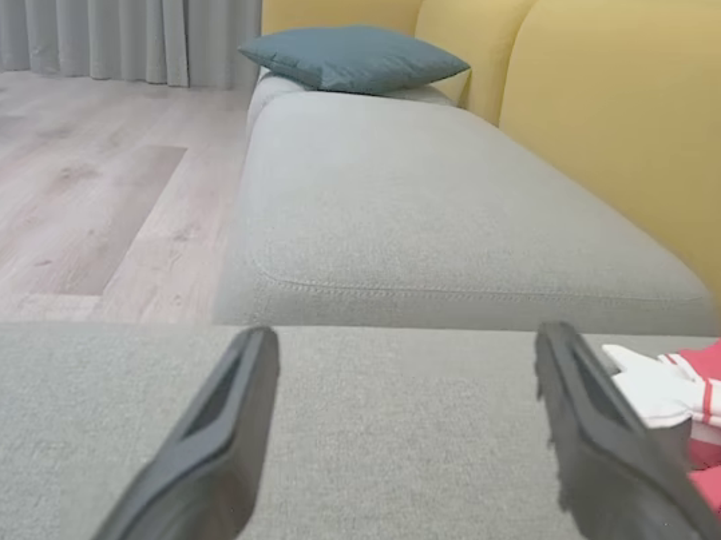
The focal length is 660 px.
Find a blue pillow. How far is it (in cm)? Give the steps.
Position in the image: (364, 60)
Opposite edges: (250, 60), (460, 60)
Span in the image = 460 - 250 = 210 px
Real span ≈ 58.6 cm
Depth = focal length × real span / span in the image = 660 × 58.6 / 210 = 184.2 cm
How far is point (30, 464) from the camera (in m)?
0.311
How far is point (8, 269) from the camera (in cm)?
130.7
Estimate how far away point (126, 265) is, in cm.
138.5
